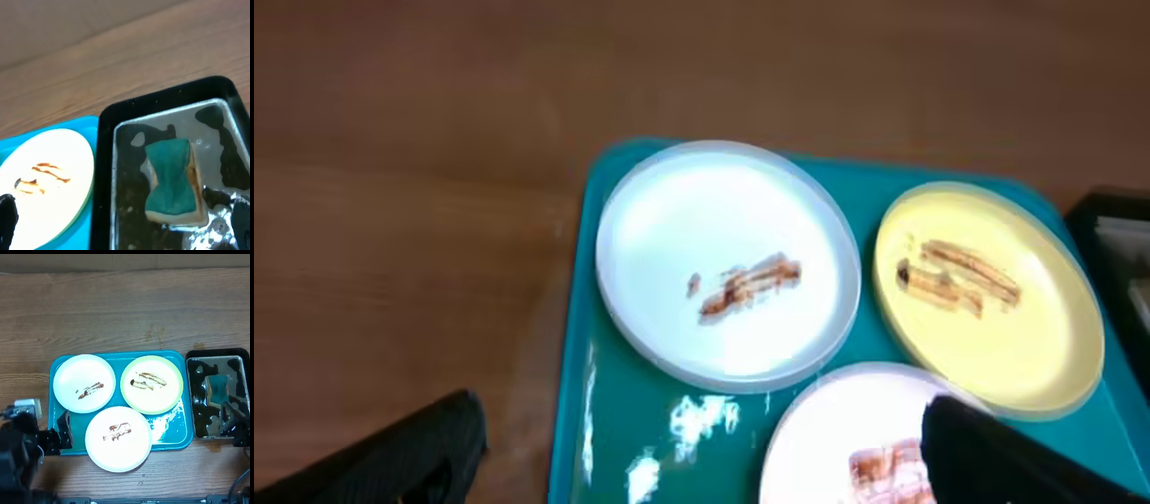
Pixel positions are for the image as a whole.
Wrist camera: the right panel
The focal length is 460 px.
Relative to the gripper's fingertips, the tray at 653,434 is positioned 3.0 cm to the left, 14.3 cm down and 12.4 cm forward.
The side offset from the fingertips to the back white plate at 727,260 works out to 1.7 cm to the right.
The back white plate at 727,260 appears at a camera distance of 33.0 cm.
